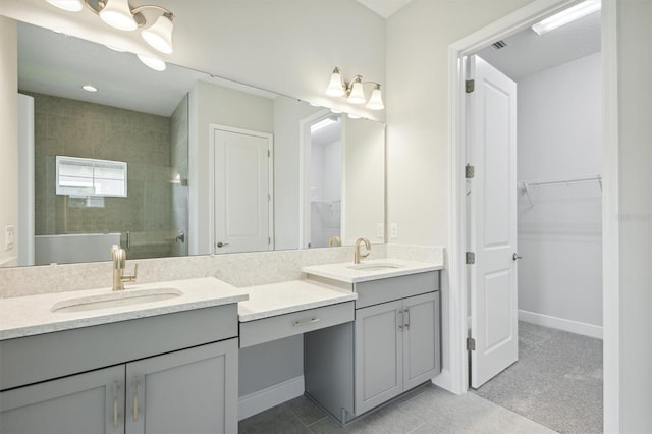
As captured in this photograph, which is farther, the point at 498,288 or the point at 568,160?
the point at 568,160

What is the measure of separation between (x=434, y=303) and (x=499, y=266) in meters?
0.66

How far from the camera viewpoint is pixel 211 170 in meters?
1.80

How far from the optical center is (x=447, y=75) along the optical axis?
2.20m

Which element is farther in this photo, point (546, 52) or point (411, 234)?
point (546, 52)

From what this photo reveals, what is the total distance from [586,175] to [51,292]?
4230mm

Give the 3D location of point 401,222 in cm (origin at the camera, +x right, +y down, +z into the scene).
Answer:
(60, 4, 250)

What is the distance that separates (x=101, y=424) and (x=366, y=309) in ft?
4.05

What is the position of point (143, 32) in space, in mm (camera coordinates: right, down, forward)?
(-870, -879, 1503)

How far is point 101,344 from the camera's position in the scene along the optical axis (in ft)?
3.46

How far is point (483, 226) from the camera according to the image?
227 cm

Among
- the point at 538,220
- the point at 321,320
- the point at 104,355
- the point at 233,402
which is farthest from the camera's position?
the point at 538,220

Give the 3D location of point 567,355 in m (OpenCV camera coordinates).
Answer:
(2.08, 1.19, 2.71)

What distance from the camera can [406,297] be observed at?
200 centimetres

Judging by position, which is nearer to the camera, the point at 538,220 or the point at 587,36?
the point at 587,36

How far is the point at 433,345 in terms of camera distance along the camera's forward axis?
84.7 inches

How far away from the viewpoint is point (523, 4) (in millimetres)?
1834

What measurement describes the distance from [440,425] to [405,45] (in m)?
2.64

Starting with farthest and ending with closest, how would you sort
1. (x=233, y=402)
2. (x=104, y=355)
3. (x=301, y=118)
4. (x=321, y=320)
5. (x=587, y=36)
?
(x=587, y=36)
(x=301, y=118)
(x=321, y=320)
(x=233, y=402)
(x=104, y=355)

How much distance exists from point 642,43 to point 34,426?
276 cm

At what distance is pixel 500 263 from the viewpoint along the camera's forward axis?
242 cm

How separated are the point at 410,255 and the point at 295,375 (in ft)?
3.88

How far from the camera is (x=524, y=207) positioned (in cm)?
362
